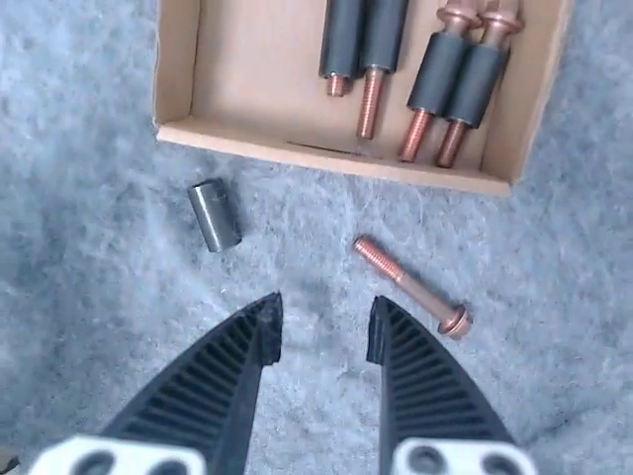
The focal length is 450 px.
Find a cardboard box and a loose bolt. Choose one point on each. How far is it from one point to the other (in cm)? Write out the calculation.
Cardboard box: pixel (174, 70), depth ≈ 21.5 cm
Loose bolt: pixel (411, 287), depth ≈ 24.2 cm
Difference across the image ≈ 16.0 cm
Depth difference = 24.2 - 21.5 = 2.7 cm
Total distance = sqrt(difference across the image^2 + depth difference^2) = sqrt(16.0^2 + 2.7^2) = 16.2 cm
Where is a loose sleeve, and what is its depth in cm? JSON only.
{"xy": [216, 215], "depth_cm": 23.0}
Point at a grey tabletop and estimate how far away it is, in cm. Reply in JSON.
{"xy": [89, 296], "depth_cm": 25.6}
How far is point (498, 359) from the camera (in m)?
0.25
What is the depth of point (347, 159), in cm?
19.9
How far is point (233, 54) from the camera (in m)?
0.23
